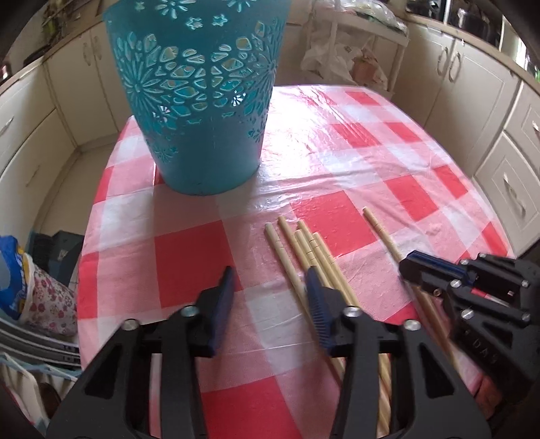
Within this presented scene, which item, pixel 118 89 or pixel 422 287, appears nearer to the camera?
pixel 422 287

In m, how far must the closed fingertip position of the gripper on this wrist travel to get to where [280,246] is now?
0.023

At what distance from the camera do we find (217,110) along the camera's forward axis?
10.7 centimetres

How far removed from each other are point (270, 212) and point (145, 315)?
0.121 m

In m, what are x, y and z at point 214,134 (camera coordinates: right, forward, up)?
(-0.035, 0.122, 0.054)

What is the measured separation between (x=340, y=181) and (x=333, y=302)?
0.430 ft

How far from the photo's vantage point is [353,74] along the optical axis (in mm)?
692

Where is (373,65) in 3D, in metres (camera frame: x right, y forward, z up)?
(0.453, 0.631, 0.671)

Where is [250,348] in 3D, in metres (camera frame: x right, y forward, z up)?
(-0.011, 0.105, -0.075)

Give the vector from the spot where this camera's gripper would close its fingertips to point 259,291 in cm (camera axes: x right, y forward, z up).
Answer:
(-0.6, -0.4, -1.1)

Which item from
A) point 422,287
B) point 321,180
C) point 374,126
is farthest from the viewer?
point 374,126

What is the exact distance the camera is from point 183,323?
7.0 centimetres

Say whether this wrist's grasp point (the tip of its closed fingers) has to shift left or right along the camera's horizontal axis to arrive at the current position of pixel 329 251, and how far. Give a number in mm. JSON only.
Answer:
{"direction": "right", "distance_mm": 44}

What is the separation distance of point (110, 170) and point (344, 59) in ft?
2.597

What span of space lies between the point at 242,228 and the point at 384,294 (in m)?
0.117

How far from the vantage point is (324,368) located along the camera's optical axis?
9.8cm

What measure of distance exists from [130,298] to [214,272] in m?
0.066

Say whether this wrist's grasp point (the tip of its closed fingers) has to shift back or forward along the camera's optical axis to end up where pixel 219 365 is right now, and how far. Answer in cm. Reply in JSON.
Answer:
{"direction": "back", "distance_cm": 3.3}

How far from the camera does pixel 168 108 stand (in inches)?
3.81

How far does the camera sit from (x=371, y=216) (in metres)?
0.166

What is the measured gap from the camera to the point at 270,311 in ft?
0.392

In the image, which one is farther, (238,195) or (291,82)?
(291,82)

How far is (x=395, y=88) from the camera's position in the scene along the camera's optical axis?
762 mm

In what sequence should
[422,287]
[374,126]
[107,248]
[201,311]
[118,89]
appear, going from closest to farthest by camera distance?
[201,311] → [422,287] → [107,248] → [374,126] → [118,89]

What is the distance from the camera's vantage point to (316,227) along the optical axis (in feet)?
0.521

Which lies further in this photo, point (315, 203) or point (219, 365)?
point (315, 203)

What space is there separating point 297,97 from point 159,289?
331 mm
